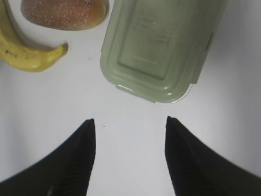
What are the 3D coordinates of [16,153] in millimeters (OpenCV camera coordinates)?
(-207, 114, 363)

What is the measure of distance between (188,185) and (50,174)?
0.174 ft

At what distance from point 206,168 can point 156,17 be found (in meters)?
0.166

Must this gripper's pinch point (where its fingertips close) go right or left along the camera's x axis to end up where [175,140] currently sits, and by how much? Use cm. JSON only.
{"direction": "right", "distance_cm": 2.3}

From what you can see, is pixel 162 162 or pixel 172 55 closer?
pixel 172 55

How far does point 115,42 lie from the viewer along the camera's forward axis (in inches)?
8.55

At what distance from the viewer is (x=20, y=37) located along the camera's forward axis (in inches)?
13.09

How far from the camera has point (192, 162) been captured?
0.076m

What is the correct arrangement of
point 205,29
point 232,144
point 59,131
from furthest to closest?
point 59,131, point 232,144, point 205,29

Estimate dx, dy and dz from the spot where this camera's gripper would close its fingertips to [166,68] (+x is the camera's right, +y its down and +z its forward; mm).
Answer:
(37, -48, 81)

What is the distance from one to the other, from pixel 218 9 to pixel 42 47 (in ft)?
0.858

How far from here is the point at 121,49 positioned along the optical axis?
0.708ft

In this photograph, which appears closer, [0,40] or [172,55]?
[172,55]

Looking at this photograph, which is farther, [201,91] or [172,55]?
[201,91]

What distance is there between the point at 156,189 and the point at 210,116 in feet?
0.422

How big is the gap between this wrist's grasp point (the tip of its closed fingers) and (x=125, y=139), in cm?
17.5

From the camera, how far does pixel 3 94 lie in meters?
0.358

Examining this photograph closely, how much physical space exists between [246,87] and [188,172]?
192 millimetres

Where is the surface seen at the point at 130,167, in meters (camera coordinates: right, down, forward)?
(-0.002, 0.111, 0.292)

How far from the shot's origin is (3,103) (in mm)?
361

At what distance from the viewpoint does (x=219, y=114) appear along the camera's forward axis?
24.6 centimetres

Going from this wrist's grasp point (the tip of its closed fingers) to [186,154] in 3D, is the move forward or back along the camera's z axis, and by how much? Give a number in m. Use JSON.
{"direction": "back", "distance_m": 0.037}

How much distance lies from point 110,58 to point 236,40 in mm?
147

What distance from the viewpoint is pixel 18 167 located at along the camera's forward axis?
0.365 m

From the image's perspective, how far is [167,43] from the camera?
201 millimetres

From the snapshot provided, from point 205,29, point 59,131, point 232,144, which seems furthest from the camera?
point 59,131

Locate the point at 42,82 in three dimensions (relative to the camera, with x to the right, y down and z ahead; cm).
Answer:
(-14.6, -1.3, 32.9)
